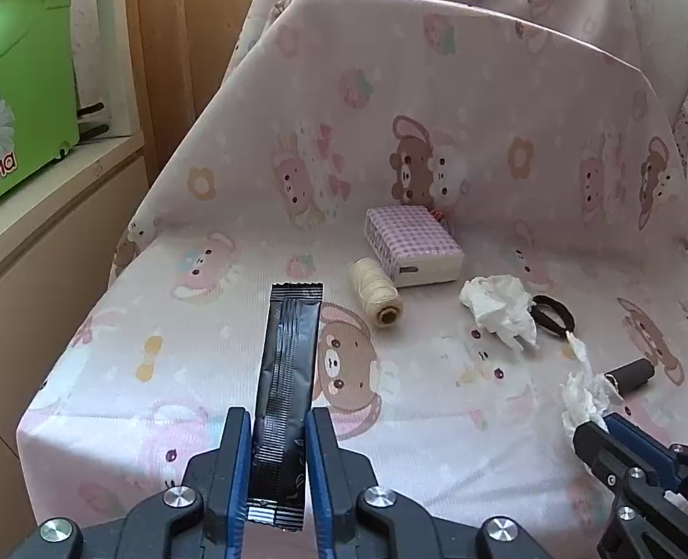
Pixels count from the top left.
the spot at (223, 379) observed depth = 202 mm.
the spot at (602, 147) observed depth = 289 mm.
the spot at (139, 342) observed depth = 216 mm.
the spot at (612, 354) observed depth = 245 mm.
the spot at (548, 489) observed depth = 162 mm.
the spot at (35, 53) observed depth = 309 mm.
